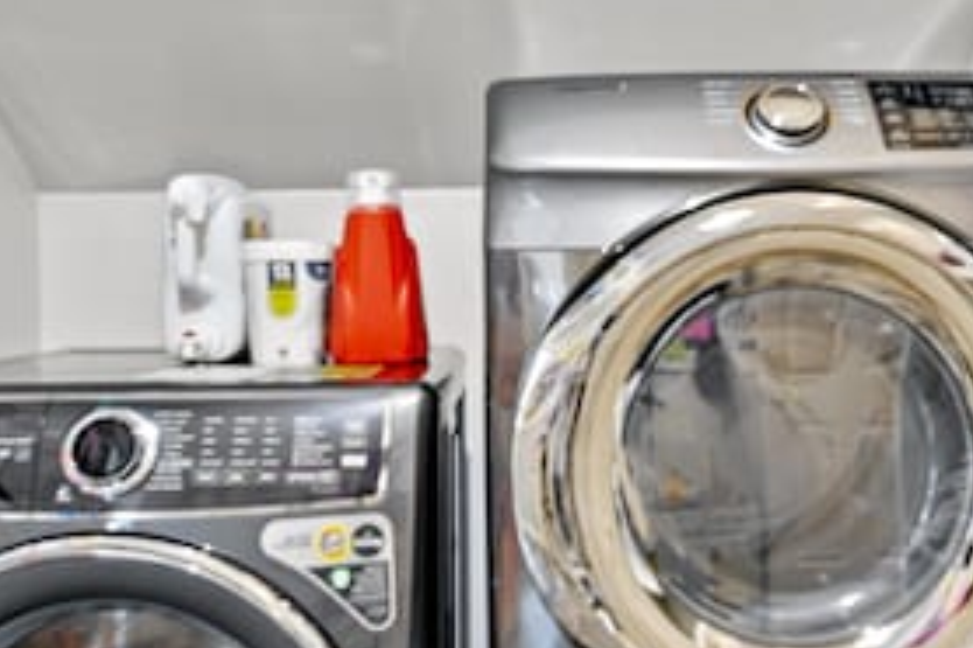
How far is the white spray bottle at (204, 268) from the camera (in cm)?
154.1
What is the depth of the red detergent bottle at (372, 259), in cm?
150.1
